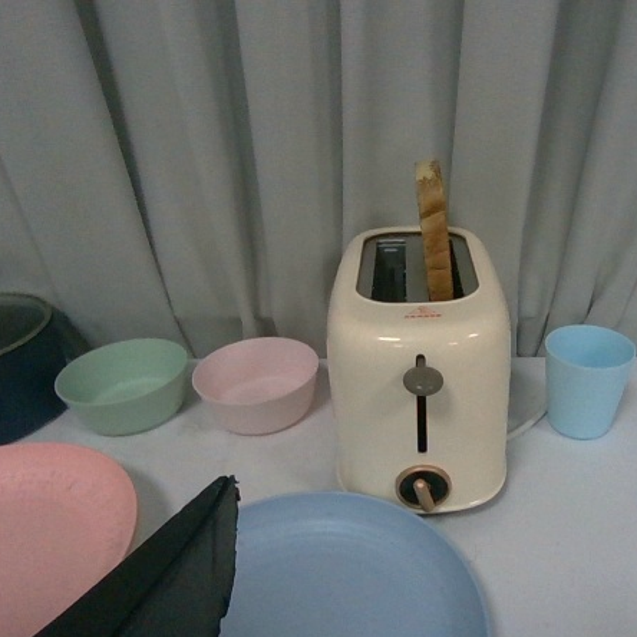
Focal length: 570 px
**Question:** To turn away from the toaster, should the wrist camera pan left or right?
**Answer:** Left

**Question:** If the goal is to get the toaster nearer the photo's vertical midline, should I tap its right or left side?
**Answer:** Right

